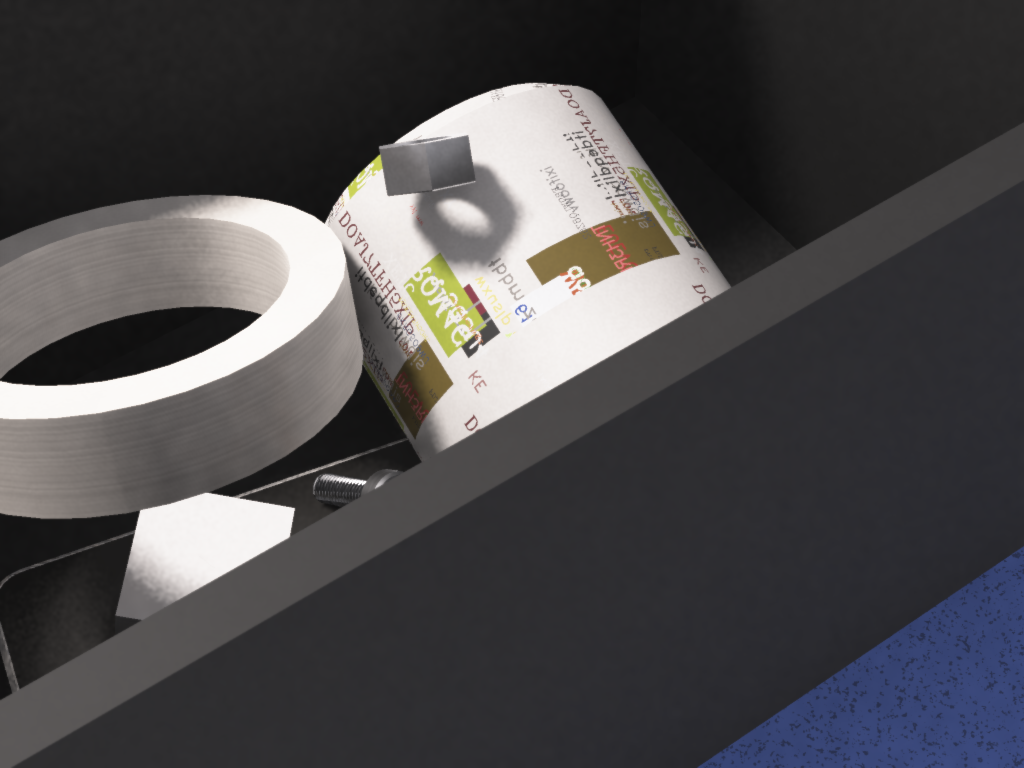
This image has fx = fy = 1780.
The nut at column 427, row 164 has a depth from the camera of 37.6 cm.
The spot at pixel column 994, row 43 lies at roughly 41.0 cm from the camera.
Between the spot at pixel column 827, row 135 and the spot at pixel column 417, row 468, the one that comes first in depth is the spot at pixel column 417, row 468.
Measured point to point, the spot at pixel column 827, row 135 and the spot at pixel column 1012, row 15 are 8.9 cm apart.
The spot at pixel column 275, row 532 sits 41.5 cm from the camera.
